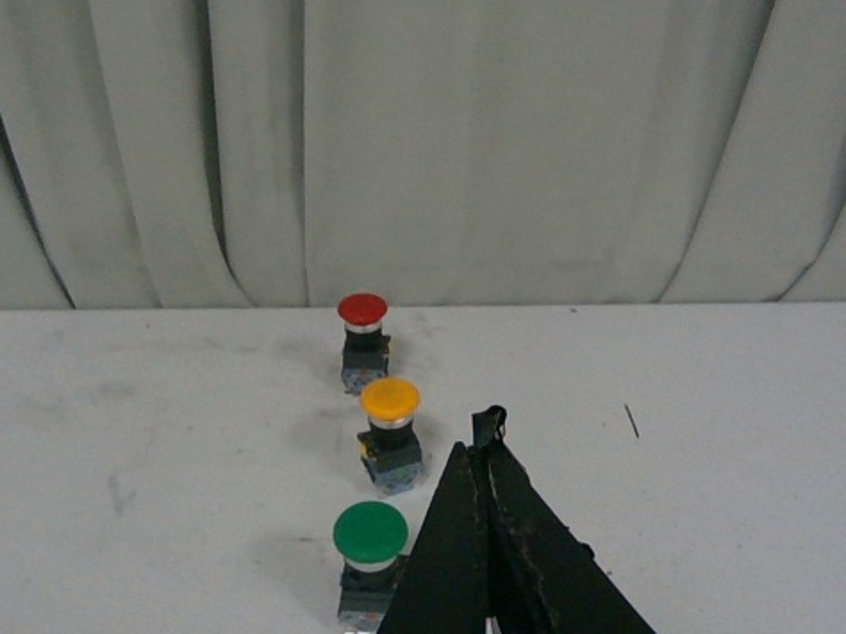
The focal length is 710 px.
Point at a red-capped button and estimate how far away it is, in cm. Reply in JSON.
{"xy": [359, 309], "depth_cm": 54.0}
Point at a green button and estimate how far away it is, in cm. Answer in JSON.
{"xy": [372, 529], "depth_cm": 36.1}
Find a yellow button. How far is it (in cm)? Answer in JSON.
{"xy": [391, 399], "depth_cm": 44.8}
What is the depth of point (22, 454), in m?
0.518
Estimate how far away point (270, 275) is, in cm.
65.3
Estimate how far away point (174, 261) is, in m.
0.638
